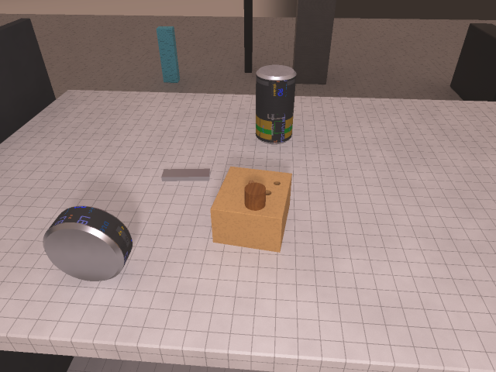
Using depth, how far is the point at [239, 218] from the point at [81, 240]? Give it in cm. 17
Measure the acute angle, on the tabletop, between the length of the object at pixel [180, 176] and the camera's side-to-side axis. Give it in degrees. 1
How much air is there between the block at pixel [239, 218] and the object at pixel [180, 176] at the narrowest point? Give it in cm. 5
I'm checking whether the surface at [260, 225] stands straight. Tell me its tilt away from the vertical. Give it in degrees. 0
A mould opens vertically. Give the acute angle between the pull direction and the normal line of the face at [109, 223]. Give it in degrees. 43
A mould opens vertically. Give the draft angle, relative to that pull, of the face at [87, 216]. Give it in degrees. 77
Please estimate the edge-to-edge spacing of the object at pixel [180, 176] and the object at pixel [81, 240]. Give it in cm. 16
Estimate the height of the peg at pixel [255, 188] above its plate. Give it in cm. 2
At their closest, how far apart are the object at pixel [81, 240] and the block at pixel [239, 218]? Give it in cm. 9
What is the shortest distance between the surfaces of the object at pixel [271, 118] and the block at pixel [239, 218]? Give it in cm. 16
